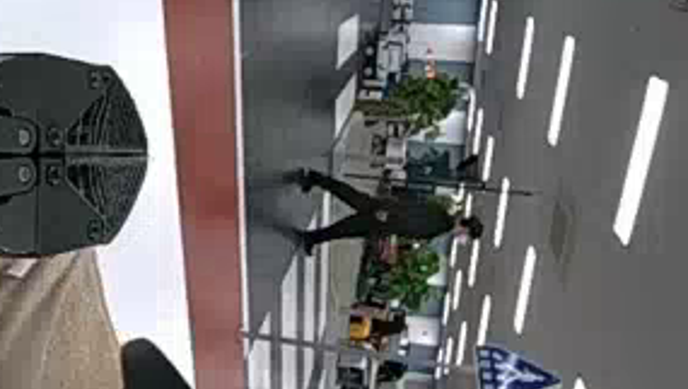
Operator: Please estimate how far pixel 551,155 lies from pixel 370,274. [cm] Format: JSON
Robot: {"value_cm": 518}
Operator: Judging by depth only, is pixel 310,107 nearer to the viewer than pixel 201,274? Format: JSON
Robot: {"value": false}
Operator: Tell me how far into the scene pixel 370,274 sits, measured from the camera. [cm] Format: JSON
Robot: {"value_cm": 1069}
